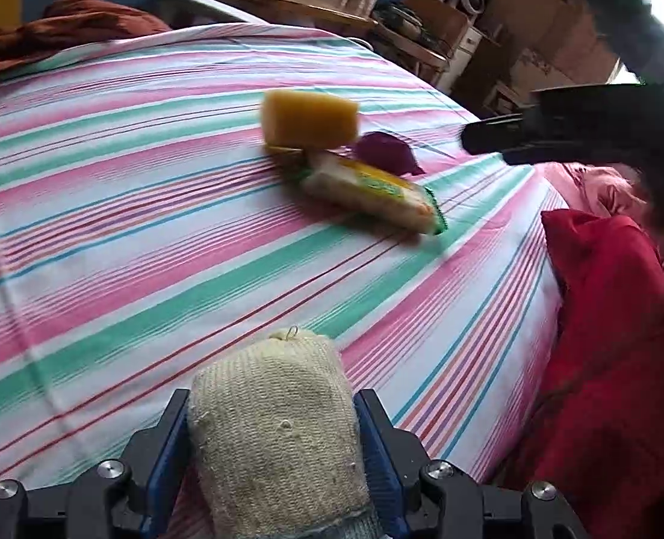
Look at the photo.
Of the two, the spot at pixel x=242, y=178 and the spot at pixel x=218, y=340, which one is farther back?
The spot at pixel x=242, y=178

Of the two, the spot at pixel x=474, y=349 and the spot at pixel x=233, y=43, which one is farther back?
The spot at pixel x=233, y=43

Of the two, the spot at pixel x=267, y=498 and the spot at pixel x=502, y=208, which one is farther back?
The spot at pixel x=502, y=208

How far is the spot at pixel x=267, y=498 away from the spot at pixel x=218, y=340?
8.1 centimetres

